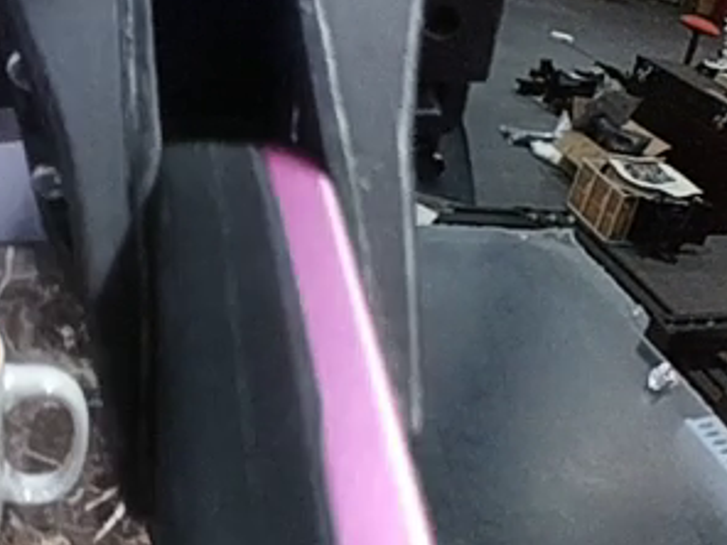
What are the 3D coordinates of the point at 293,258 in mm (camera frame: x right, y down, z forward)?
(-6, -1, 68)

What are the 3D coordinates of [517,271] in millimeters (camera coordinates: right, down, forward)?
(154, -1, 838)

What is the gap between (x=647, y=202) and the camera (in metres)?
3.048

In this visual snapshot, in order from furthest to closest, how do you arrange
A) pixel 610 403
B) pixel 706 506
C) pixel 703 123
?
pixel 703 123 → pixel 610 403 → pixel 706 506

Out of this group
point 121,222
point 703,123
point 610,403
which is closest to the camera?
point 121,222

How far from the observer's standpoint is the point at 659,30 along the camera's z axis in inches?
208.20

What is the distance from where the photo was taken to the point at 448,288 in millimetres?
770

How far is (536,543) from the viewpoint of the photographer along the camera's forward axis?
0.515m

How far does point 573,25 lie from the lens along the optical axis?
559.2 centimetres

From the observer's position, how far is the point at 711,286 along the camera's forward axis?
118.83 inches

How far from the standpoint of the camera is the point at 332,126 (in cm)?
8.8

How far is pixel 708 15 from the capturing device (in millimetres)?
5245

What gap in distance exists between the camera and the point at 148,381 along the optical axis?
73 mm

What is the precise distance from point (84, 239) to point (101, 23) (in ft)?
0.087

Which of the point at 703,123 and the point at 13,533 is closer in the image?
the point at 13,533

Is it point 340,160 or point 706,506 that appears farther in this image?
point 706,506

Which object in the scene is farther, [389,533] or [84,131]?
[84,131]

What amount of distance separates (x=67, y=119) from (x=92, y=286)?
0.063ft

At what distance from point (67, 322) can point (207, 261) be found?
55.3 cm

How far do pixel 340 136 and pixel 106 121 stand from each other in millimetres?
24

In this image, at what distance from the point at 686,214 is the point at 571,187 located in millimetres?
499

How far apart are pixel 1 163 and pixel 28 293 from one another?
14.9 cm

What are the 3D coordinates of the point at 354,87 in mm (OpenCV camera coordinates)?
(-1, -20, 91)
